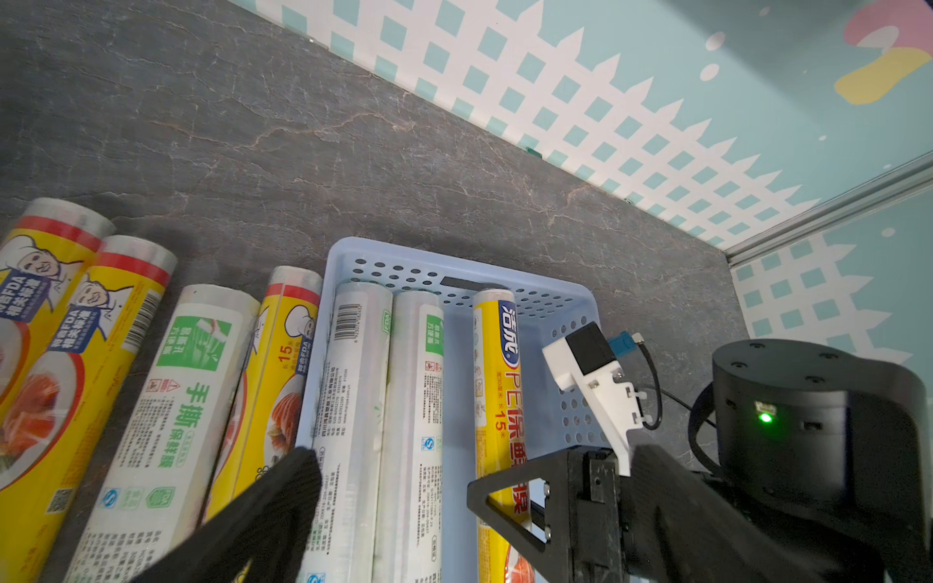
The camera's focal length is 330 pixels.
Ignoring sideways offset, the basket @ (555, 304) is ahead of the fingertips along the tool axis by 23.7 centimetres.
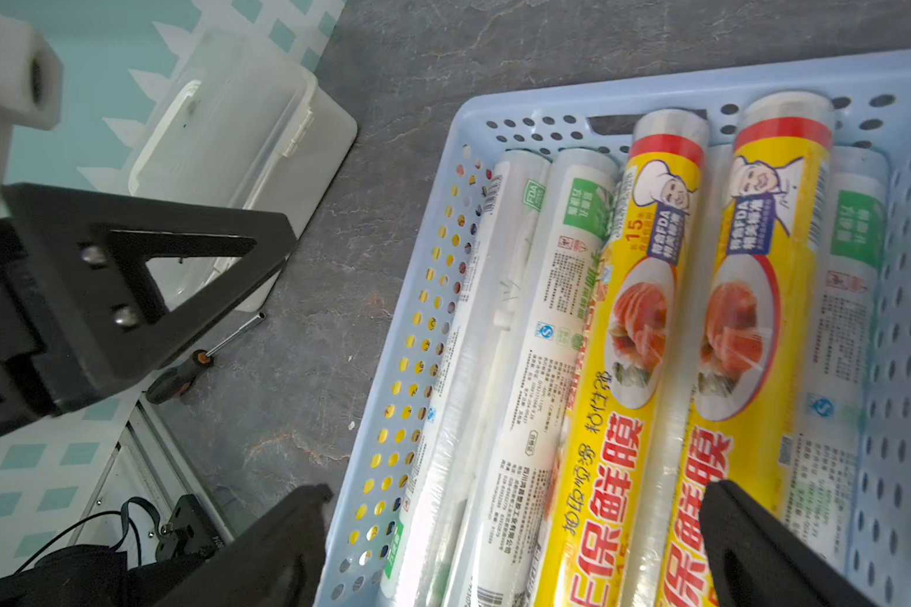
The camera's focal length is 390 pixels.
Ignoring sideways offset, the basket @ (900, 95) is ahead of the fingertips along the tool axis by 12.3 centimetres.
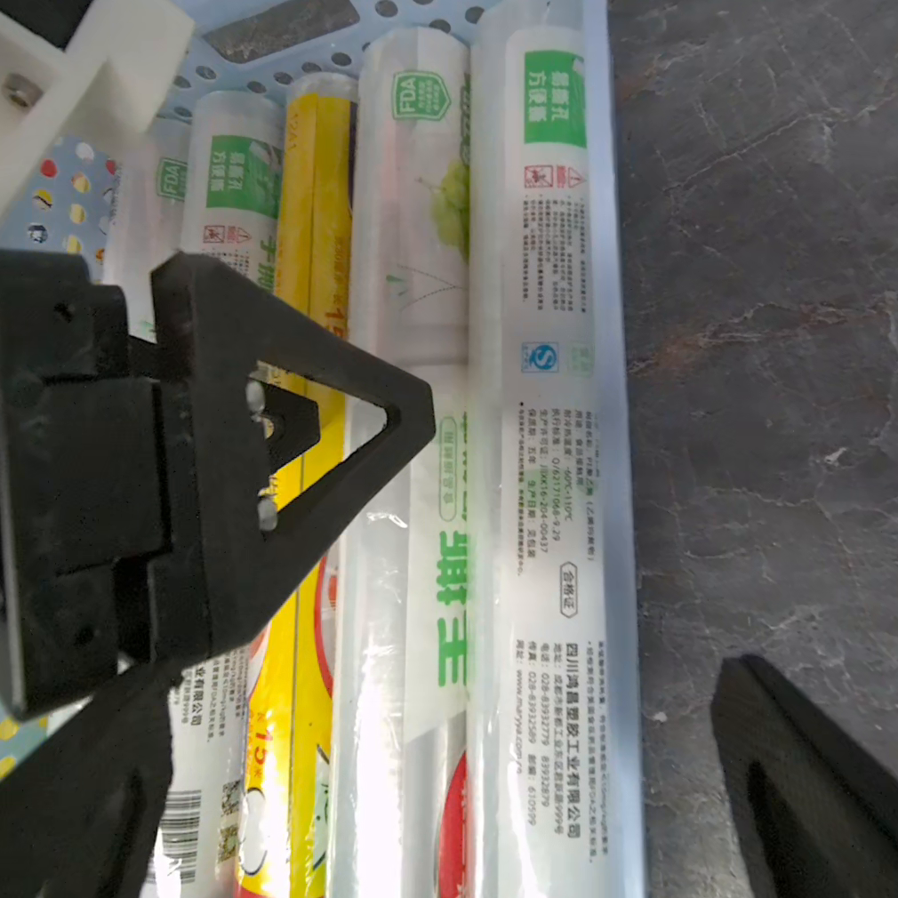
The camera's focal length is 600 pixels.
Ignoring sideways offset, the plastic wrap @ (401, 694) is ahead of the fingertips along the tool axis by 6.3 centimetres.
